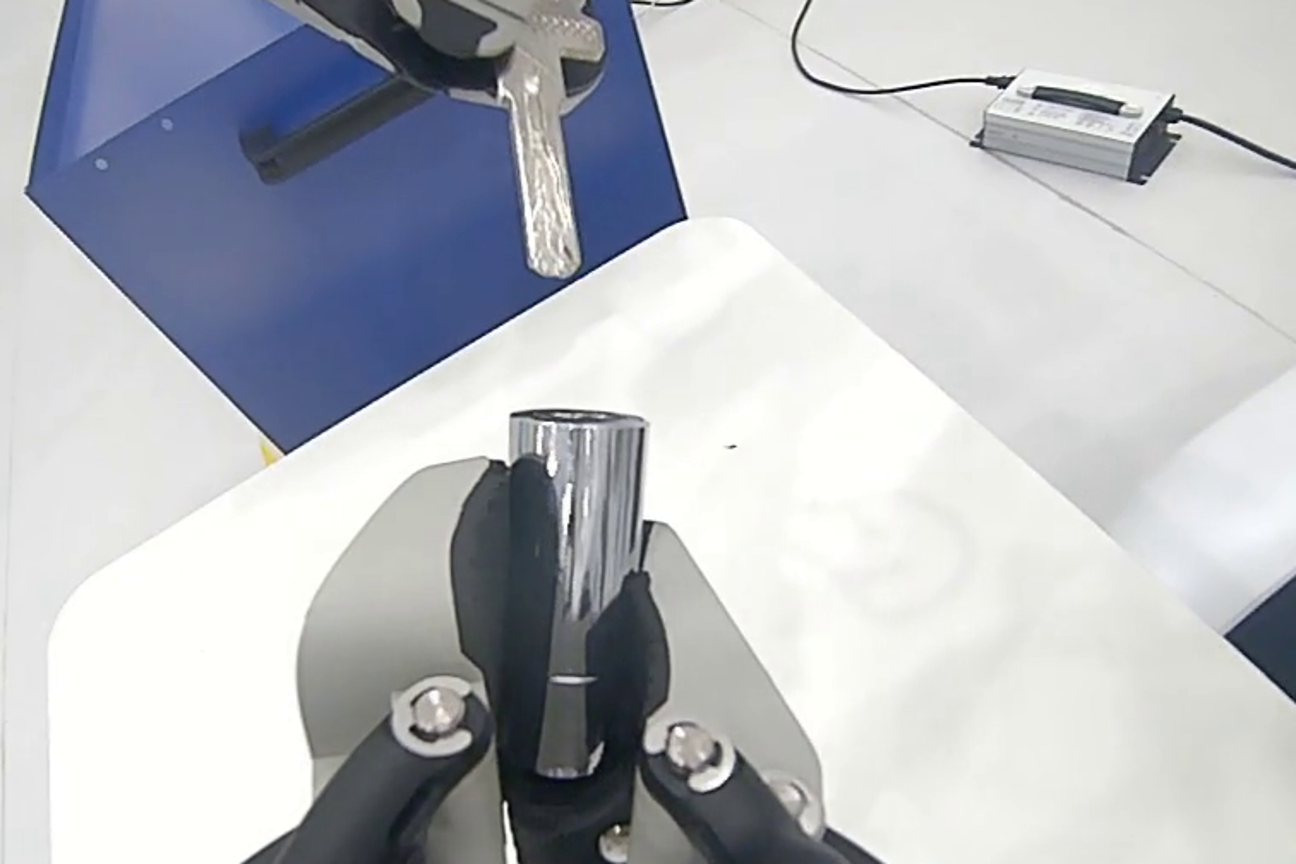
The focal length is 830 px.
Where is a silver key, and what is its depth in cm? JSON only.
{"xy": [527, 83], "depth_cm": 11.7}
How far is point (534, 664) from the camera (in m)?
0.111
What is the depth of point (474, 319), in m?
0.672
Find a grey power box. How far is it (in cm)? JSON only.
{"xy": [1099, 127], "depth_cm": 125.2}
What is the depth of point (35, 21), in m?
3.862
